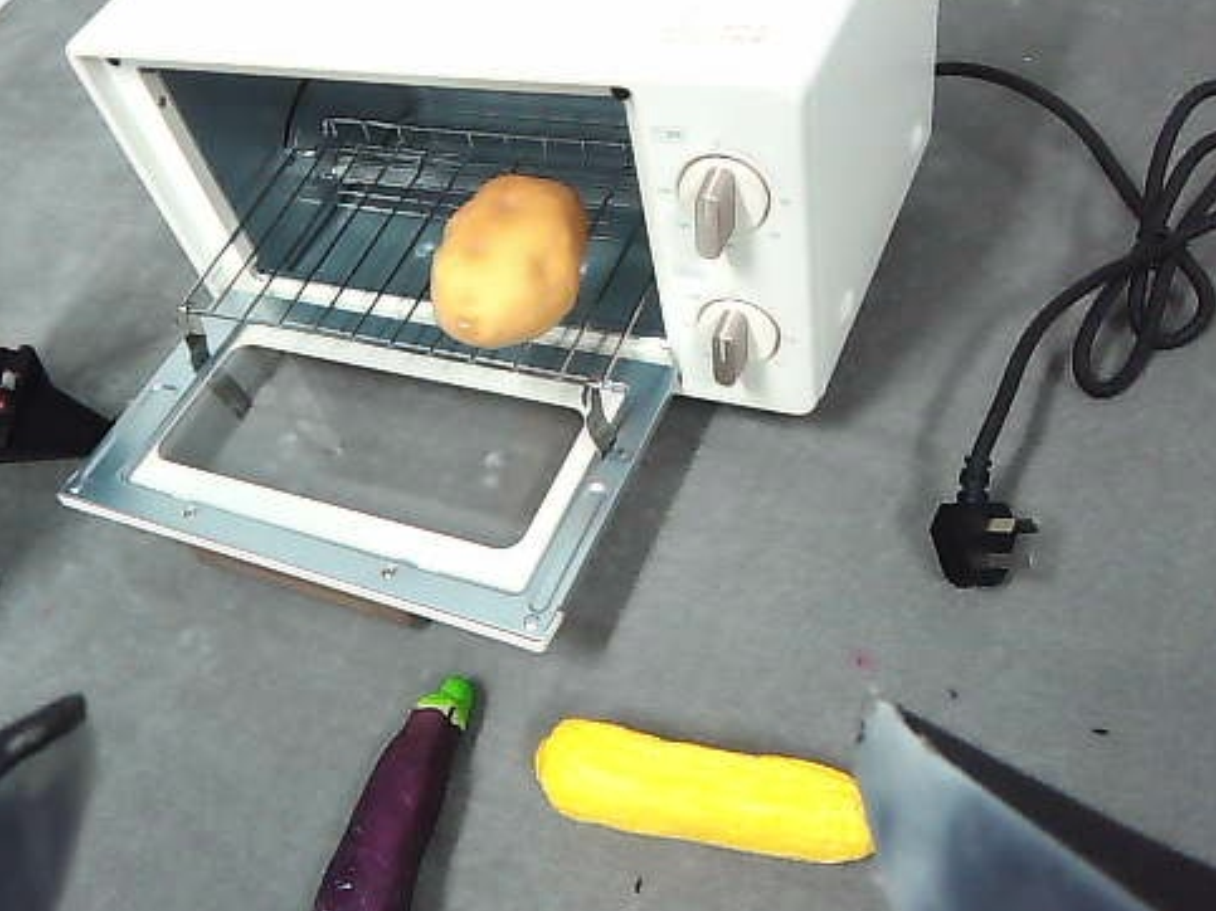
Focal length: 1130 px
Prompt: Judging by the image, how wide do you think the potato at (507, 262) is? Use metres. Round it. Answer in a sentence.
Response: In reality, the potato at (507, 262) is 0.07 metres wide.

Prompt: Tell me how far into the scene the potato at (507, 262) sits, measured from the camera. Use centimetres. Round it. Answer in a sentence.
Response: From where the picture was taken, the potato at (507, 262) is about 48 centimetres away.

